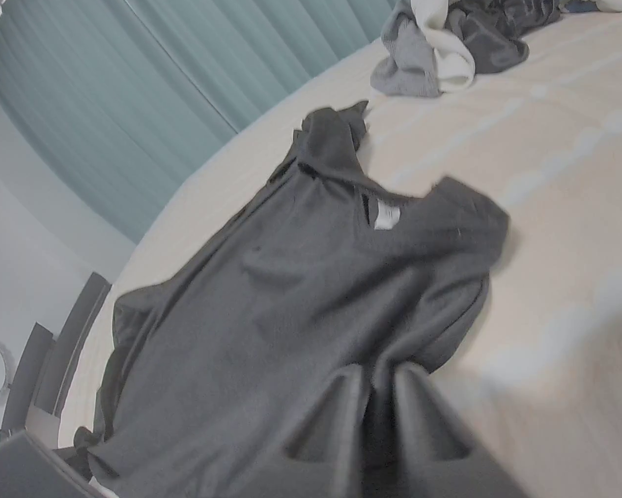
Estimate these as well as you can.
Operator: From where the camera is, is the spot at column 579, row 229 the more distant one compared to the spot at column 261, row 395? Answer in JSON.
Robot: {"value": false}
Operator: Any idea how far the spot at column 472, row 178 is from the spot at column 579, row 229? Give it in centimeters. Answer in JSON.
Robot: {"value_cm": 7}
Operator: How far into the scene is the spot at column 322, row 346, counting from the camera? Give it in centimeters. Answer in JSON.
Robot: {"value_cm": 15}
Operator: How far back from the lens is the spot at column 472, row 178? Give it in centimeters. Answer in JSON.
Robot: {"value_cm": 14}
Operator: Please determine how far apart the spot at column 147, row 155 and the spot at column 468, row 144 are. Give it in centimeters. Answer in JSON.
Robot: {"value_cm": 218}
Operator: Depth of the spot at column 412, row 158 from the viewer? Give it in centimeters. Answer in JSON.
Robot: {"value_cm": 19}
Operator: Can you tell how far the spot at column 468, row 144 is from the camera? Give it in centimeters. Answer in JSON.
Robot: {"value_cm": 16}
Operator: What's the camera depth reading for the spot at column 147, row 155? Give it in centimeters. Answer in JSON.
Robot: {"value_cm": 175}
